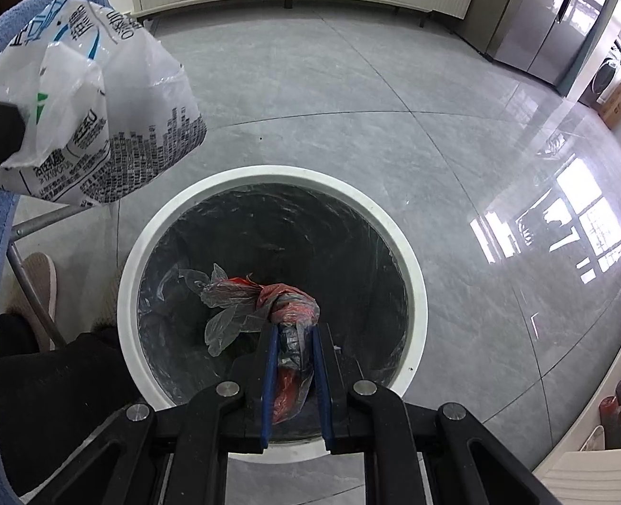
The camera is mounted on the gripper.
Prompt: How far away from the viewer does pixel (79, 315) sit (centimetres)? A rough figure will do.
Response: Approximately 41 centimetres

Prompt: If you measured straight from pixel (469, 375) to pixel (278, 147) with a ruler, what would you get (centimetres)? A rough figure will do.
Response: Approximately 62 centimetres

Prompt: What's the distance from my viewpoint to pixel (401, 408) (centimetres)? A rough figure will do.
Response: Approximately 7 centimetres

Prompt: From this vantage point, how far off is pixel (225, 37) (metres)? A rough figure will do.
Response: Approximately 0.89 metres

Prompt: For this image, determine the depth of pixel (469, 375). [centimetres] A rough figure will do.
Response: Approximately 46 centimetres

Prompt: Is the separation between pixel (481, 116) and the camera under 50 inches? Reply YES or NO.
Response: YES

